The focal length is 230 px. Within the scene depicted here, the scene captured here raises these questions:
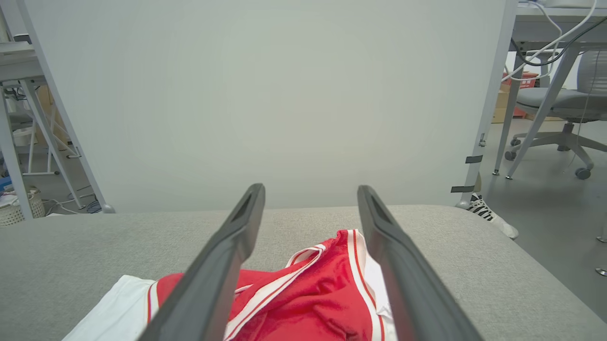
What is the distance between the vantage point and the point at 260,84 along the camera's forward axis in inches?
23.49

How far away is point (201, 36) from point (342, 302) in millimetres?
635

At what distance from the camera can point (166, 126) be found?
0.660m

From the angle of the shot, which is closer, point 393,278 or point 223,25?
point 393,278

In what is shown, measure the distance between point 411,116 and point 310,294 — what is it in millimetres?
517

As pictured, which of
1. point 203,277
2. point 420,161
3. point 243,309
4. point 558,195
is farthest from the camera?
point 558,195

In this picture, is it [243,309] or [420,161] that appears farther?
[420,161]

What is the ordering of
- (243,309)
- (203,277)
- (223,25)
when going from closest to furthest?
(203,277) < (243,309) < (223,25)

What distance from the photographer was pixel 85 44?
584mm

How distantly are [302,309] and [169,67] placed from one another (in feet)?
2.117

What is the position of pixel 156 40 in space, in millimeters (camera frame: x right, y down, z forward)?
(-369, -326, 572)

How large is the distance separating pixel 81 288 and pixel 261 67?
21.27 inches

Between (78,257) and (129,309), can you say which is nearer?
(129,309)

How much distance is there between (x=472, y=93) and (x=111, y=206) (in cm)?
116.1

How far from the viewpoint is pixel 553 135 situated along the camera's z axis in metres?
1.450

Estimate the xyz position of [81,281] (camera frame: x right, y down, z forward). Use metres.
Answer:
(-0.315, 0.160, 0.315)

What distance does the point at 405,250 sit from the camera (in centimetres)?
7.3

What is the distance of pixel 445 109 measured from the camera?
58.8cm

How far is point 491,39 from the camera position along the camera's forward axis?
1.702 ft

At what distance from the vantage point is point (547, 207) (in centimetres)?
104.7

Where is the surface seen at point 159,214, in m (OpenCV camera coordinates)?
(-0.308, 0.097, 0.492)

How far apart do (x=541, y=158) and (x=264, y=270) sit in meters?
2.096

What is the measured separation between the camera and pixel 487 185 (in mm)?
1291
